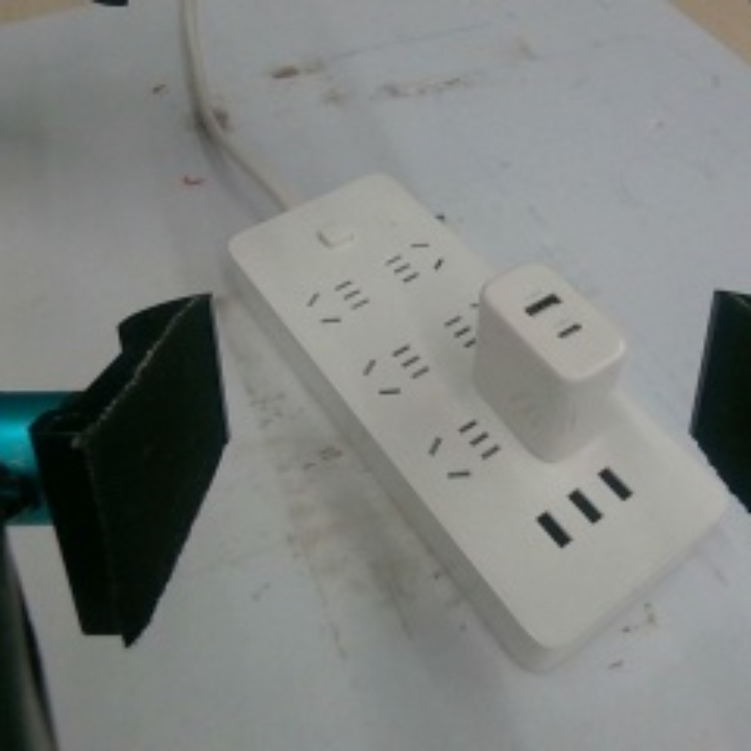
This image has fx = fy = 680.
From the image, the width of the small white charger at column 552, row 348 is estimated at 6 centimeters.
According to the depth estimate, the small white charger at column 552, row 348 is 20 centimeters from the camera.
